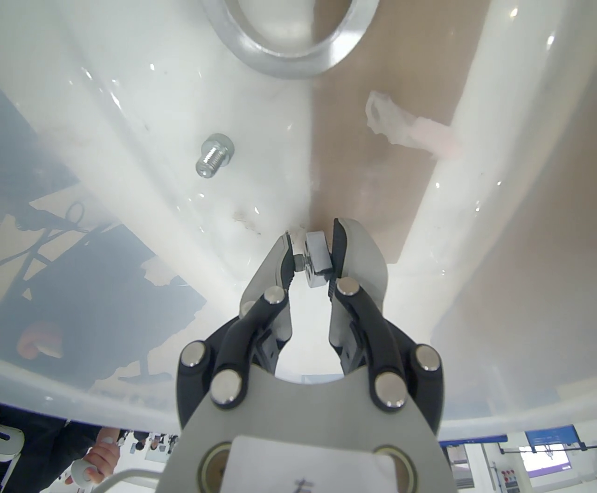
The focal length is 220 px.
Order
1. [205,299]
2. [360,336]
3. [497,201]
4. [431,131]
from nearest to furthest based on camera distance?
[360,336] → [431,131] → [497,201] → [205,299]

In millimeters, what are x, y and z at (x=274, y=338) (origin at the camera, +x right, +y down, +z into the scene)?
(-11, 40, 85)

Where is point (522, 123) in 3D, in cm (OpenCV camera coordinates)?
(9.5, -4.9, 9.4)

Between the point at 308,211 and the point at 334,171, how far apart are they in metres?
0.028

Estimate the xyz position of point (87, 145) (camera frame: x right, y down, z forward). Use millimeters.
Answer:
(-101, -41, 96)

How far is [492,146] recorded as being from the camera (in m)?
0.102

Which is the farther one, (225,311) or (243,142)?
(225,311)

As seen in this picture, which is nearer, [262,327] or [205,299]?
[262,327]

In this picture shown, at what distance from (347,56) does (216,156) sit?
62 millimetres

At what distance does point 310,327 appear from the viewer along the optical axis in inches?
9.70

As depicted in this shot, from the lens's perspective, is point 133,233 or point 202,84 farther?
point 133,233

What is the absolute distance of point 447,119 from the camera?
0.094 meters

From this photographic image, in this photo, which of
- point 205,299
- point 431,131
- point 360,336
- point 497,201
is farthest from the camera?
point 205,299

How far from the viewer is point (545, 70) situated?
0.079 meters

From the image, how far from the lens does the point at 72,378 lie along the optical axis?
0.068m

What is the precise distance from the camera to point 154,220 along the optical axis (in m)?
0.132

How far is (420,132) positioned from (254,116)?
0.072 meters

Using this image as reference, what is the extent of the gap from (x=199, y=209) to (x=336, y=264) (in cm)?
8.4

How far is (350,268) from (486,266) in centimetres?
11.6

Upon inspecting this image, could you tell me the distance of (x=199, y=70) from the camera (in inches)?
3.16

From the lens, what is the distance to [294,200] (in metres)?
0.124

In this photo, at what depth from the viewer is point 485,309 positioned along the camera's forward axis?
15.0 cm

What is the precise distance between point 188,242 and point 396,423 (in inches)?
5.64
